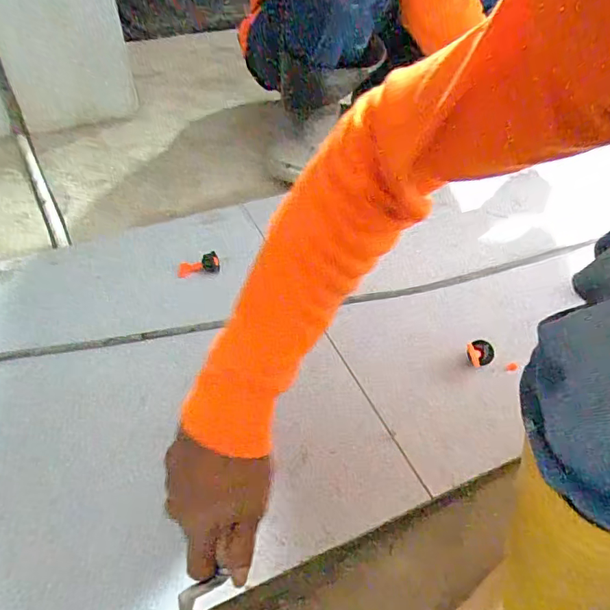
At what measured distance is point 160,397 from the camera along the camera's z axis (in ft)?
1.972

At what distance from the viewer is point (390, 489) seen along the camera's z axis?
21.38 inches

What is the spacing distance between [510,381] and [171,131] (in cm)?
94.7

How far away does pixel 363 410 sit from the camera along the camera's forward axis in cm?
61.0

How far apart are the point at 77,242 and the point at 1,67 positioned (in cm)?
48.7

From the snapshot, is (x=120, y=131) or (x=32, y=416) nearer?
(x=32, y=416)

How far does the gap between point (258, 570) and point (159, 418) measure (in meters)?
0.207

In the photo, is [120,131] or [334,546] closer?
[334,546]

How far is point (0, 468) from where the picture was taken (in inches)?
21.45

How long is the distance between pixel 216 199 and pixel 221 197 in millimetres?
12

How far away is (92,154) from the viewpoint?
109.3 centimetres

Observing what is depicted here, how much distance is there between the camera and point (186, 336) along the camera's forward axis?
670 mm

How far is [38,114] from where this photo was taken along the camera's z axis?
111.5 cm

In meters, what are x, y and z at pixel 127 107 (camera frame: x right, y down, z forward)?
(-0.406, -0.451, 1.121)

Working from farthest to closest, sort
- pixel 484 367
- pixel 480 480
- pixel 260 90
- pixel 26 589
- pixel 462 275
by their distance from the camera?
pixel 260 90 → pixel 462 275 → pixel 484 367 → pixel 480 480 → pixel 26 589

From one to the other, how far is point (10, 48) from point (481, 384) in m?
1.077

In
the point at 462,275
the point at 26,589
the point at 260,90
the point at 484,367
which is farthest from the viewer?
the point at 260,90

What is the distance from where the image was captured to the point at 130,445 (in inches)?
22.20

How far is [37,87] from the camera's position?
105.5 centimetres

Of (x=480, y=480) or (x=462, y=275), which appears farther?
(x=462, y=275)

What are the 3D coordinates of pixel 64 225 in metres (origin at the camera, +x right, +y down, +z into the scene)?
(-0.439, -0.145, 0.897)

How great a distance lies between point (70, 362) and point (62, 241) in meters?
0.311

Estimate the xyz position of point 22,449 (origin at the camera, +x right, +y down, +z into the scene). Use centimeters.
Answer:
(-32.2, 16.5, 55.9)
